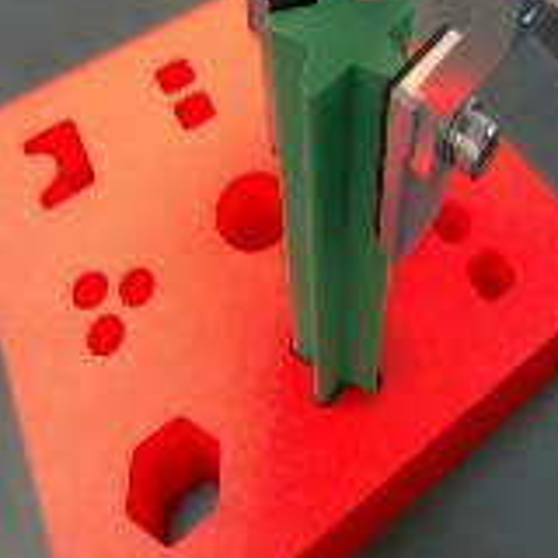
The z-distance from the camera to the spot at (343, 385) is 0.204m.
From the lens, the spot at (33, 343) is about 0.225m away.
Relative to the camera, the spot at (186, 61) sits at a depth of 0.299m.
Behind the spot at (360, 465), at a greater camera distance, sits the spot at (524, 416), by 0.053m.
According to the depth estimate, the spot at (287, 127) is 0.140m from the camera.
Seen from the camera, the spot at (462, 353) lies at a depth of 0.207m.
